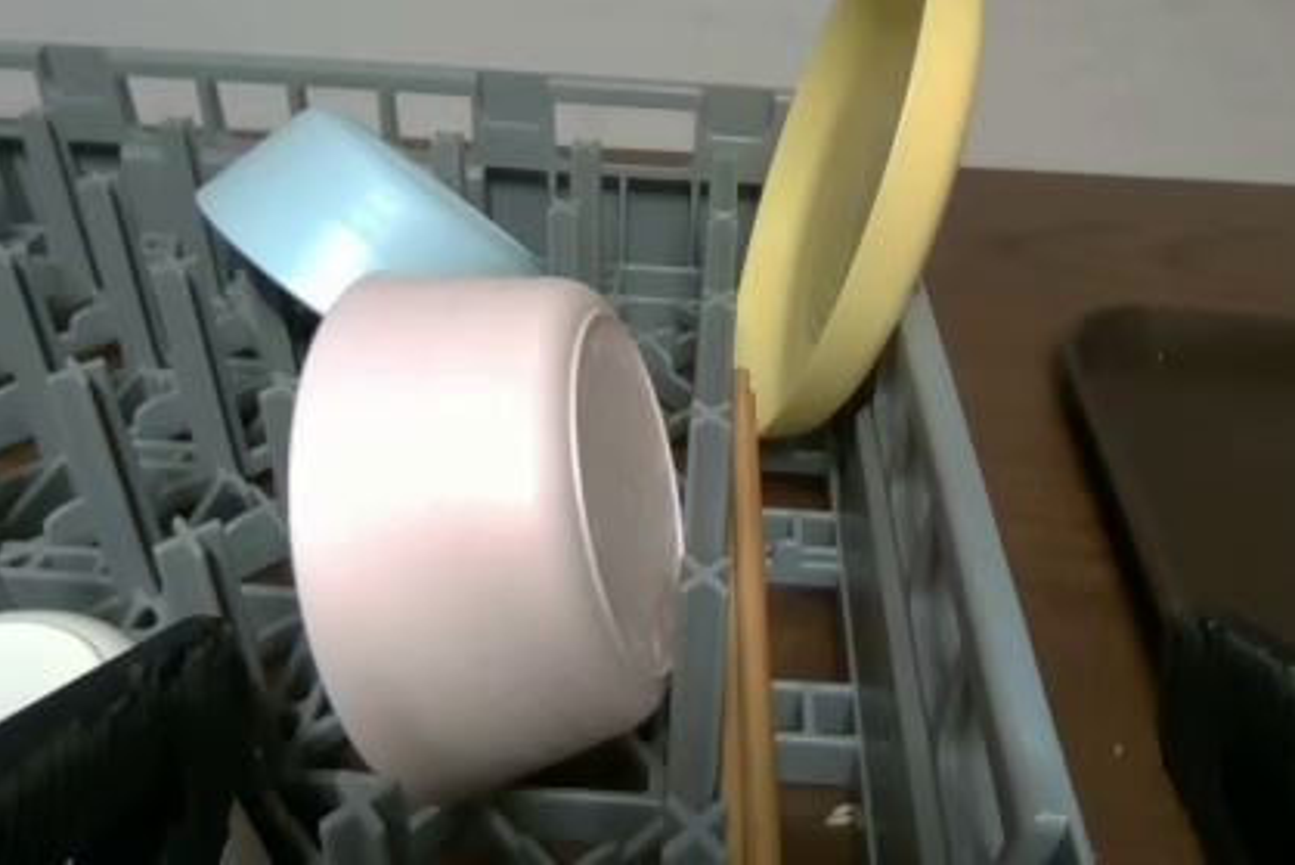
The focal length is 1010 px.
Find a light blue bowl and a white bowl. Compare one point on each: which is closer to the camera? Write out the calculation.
Light blue bowl: at (333, 212), depth ≈ 29.5 cm
White bowl: at (484, 506), depth ≈ 17.7 cm
Comparison: 17.7 < 29.5
Closer to the camera: white bowl
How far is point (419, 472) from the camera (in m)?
0.177
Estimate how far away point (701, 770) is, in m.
0.218
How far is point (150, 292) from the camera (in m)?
0.385
